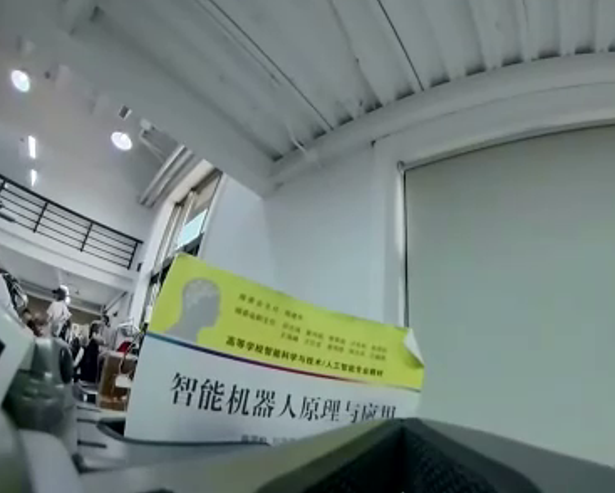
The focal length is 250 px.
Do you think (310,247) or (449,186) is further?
(310,247)

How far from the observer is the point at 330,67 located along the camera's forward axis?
5.135 feet

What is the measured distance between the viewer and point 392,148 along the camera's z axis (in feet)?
5.377

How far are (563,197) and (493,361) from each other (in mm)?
941

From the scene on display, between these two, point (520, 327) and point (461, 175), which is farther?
point (461, 175)

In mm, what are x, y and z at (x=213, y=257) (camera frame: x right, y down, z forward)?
(-987, 96, 2792)

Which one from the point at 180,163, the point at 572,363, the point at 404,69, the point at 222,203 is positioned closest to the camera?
the point at 572,363

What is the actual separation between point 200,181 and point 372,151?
5.564 m

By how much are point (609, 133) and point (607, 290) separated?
1026 millimetres

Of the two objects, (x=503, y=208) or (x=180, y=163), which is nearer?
(x=503, y=208)

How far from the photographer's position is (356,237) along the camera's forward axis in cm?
146.1

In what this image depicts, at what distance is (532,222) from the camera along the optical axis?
3.082 feet

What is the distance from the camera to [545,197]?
934 millimetres

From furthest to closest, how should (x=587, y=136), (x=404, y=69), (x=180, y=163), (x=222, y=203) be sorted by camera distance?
(x=180, y=163)
(x=222, y=203)
(x=404, y=69)
(x=587, y=136)

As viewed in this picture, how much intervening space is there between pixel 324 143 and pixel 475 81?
1.150 metres

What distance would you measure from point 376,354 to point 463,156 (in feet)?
5.585

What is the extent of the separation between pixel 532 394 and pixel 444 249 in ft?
2.835

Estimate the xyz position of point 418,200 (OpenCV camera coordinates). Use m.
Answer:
(0.676, -0.314, 1.510)

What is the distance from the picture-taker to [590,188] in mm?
766

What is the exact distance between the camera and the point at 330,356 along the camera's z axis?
0.140 meters

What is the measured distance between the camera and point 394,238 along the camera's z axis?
4.531 feet

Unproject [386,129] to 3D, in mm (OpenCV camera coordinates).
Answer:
(488, -816, 1656)

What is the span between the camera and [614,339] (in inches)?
18.42
